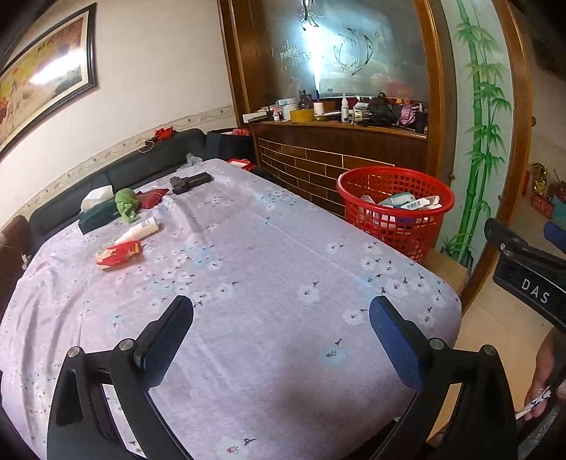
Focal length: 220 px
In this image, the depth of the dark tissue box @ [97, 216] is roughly 17.5 inches.
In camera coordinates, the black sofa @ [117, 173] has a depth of 47.9 inches.
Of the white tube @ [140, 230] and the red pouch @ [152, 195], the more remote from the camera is the red pouch.
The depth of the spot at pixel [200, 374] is 6.0 inches.
